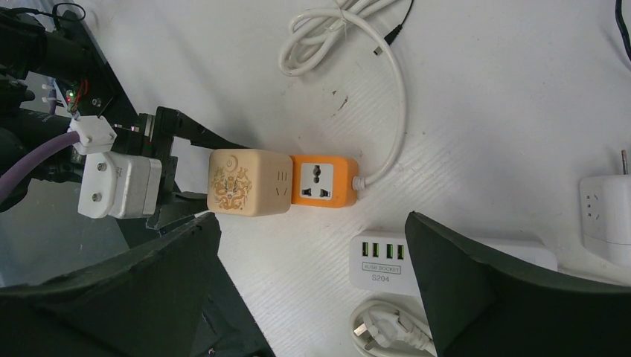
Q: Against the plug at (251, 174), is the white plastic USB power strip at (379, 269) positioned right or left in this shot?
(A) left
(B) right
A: (B)
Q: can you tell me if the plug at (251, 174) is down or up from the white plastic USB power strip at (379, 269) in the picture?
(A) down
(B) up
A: (B)
